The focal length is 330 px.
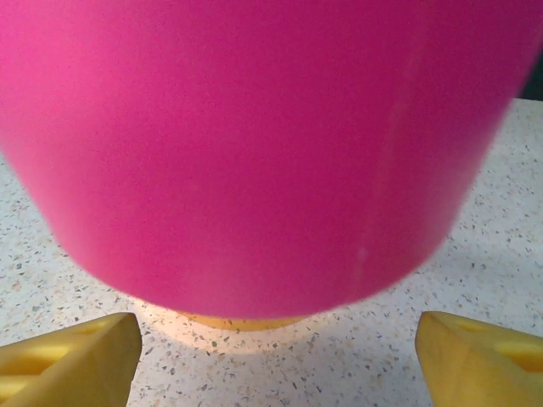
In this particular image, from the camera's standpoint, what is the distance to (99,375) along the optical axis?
7.5 centimetres

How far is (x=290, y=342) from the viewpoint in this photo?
0.18 meters

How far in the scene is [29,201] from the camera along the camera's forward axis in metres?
0.26

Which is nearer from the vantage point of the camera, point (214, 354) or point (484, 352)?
point (484, 352)

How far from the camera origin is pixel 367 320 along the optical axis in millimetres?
190

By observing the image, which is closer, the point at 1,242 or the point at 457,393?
the point at 457,393

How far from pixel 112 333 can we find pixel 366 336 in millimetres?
143

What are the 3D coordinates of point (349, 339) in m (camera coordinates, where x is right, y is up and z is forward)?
(0.042, -0.073, 0.182)

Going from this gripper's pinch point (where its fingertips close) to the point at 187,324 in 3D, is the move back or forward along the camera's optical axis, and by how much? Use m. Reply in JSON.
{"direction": "forward", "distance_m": 0.095}

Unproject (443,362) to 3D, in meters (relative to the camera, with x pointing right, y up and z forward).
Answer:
(0.042, -0.038, 0.081)

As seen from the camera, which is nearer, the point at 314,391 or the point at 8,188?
the point at 314,391

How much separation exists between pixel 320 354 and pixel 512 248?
0.16 meters

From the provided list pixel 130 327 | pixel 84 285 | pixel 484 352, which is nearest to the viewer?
pixel 484 352

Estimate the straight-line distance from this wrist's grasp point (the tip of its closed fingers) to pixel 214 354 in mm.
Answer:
99

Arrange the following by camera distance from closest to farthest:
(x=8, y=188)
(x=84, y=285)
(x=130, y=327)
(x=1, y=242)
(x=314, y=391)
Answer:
(x=130, y=327)
(x=314, y=391)
(x=84, y=285)
(x=1, y=242)
(x=8, y=188)

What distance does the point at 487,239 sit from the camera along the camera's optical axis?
0.771 feet

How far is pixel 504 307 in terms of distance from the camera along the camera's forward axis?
196 mm

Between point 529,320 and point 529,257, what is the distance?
53 mm

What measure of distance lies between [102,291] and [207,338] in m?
0.07

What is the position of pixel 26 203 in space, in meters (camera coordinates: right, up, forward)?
(-0.193, 0.003, 0.258)

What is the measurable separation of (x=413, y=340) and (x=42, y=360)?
173 mm

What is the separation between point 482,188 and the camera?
0.28 m

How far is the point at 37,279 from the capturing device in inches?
8.20

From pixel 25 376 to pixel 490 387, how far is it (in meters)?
0.09

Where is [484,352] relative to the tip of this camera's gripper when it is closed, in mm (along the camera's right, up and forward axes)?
(42, 5, -26)

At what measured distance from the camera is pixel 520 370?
6.1 centimetres

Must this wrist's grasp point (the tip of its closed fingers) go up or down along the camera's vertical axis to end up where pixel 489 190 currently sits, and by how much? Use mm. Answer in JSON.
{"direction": "up", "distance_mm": 48}
